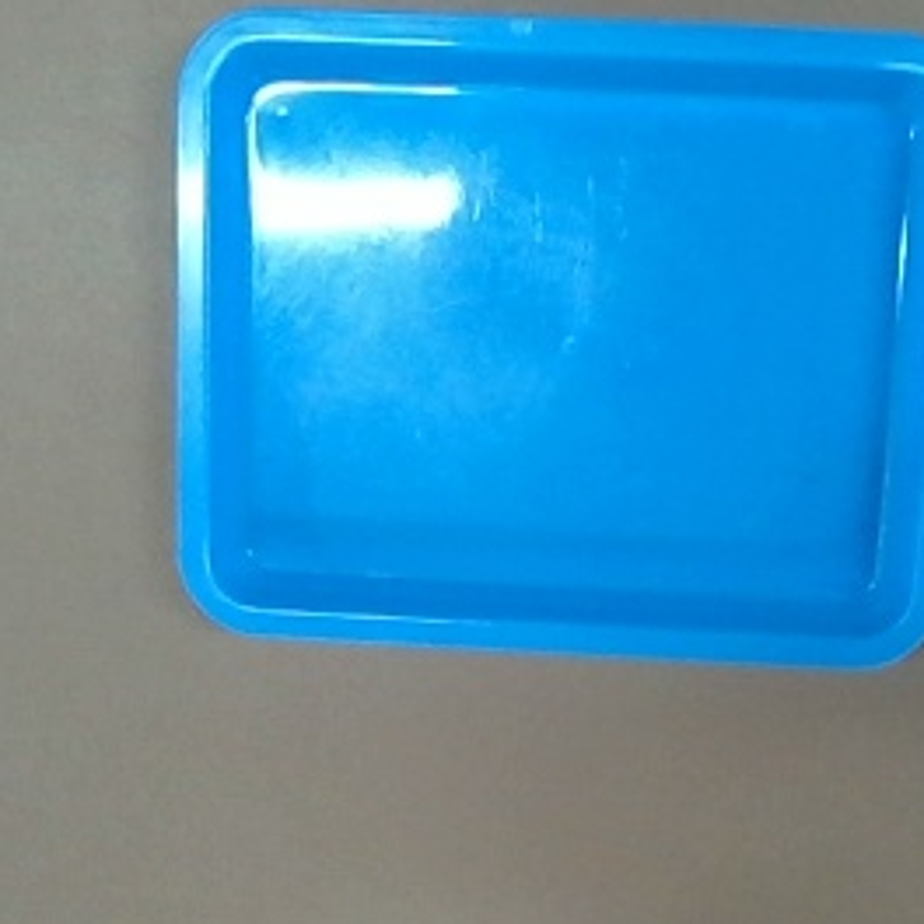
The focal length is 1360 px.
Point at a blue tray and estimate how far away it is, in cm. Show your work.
Location: (575, 603)
Endpoints: (560, 653), (588, 20)
Span in pixels = sqrt((588 - 560)^2 + (653 - 20)^2) = 634 px
Actual span: about 26.4 cm
Distance = focal length * actual span / span in pixels = 1360 * 26.4 / 634 = 56.6 cm
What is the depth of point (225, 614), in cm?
59.7
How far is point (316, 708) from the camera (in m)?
0.633
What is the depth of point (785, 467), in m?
0.605
